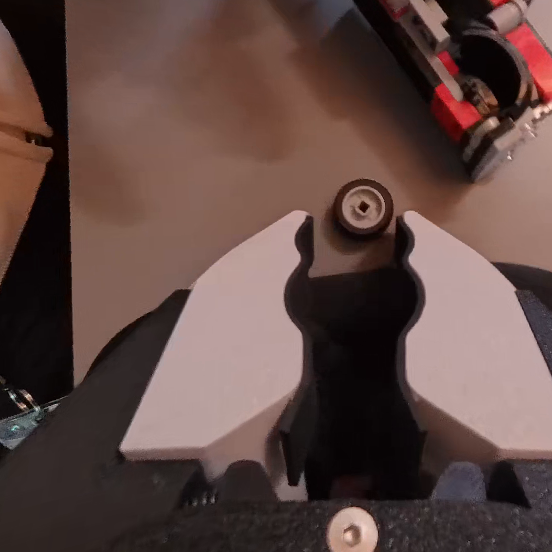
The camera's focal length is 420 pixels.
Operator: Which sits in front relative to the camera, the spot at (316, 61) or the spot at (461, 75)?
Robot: spot at (461, 75)
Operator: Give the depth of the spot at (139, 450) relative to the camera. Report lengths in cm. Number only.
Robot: 7.0
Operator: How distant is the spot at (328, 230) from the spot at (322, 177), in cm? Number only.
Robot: 2.0
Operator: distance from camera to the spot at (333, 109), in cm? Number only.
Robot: 15.3
